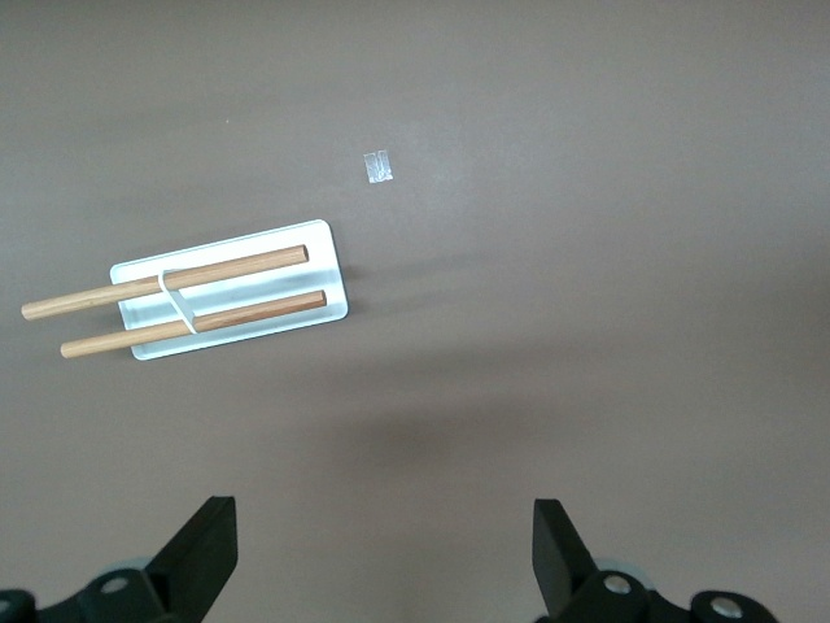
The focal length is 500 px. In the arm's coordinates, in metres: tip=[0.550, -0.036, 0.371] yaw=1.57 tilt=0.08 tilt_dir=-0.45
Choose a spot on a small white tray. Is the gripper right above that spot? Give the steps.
Small white tray: at (254, 288)
Spot straight below the gripper: (421, 319)
Offset right in the image ≈ -0.176 m
Offset up in the image ≈ 0.036 m
Image right, in the arm's axes = (cos(yaw), sin(yaw)) = (cos(1.57), sin(1.57)) = (0.001, 1.000)
Image up, in the arm's axes = (-sin(yaw), cos(yaw)) = (-1.000, 0.001)
Move = offset right · image right + offset up · image up = -0.176 · (0.001, 1.000) + 0.036 · (-1.000, 0.001) = (-0.036, -0.176) m
Target = tip + move = (0.550, -0.036) + (-0.036, -0.176) = (0.514, -0.212) m
Distance to move = √((-0.036)² + (-0.176)²) = 0.180 m
Lined up (within 0.02 m)? 0.180 ≥ 0.02, so no
